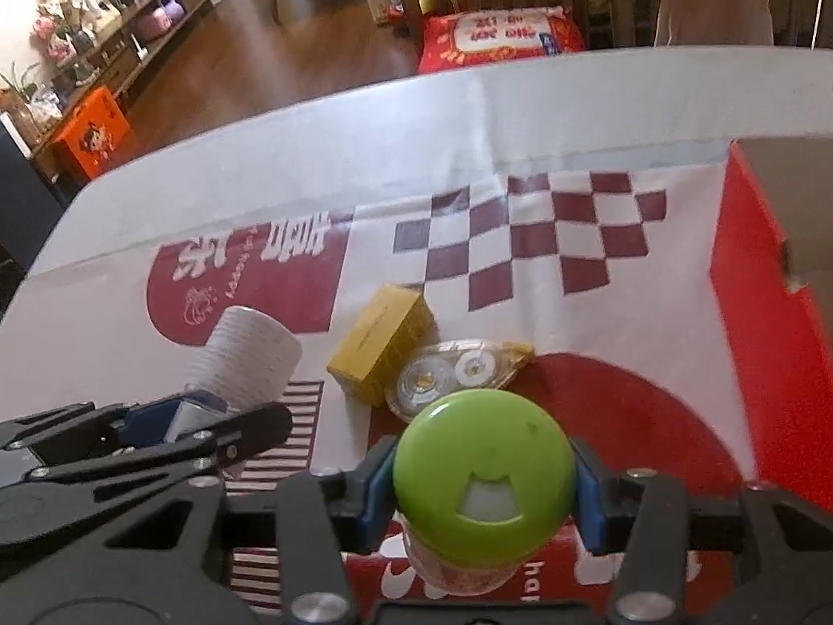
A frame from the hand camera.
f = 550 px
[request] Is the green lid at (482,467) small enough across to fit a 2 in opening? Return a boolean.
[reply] True
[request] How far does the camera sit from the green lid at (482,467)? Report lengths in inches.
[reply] It's about 4.4 in away.
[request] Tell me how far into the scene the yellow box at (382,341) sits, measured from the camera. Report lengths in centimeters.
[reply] Looks like 32.0 cm.
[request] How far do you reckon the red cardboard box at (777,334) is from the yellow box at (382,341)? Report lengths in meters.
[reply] They're about 0.215 m apart.
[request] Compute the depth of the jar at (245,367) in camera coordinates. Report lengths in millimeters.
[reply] That's 215 mm.
